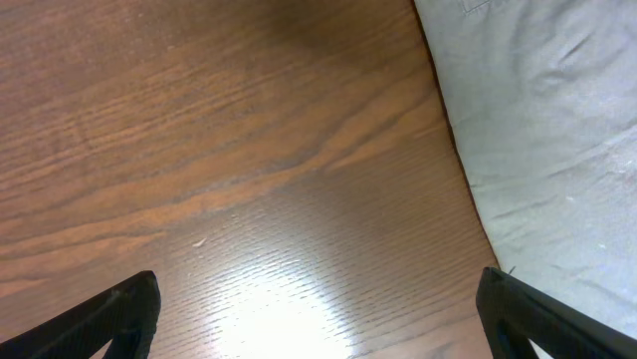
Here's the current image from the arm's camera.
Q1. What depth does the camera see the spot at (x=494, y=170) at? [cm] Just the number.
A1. 24.8

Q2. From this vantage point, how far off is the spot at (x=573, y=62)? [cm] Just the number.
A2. 22.1

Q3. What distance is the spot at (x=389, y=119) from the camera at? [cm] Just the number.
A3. 26.2

